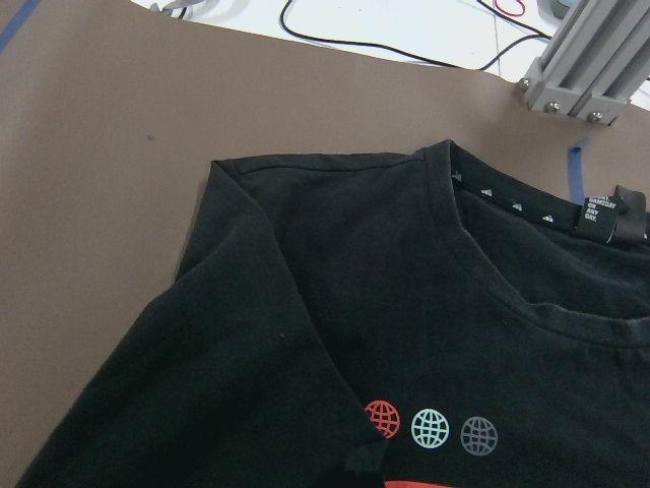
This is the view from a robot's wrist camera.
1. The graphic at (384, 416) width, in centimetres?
Around 1.2 centimetres across.
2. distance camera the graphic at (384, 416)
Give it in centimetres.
That's 22.5 centimetres.
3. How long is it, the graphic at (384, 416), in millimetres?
I'd put the graphic at (384, 416) at 18 millimetres.
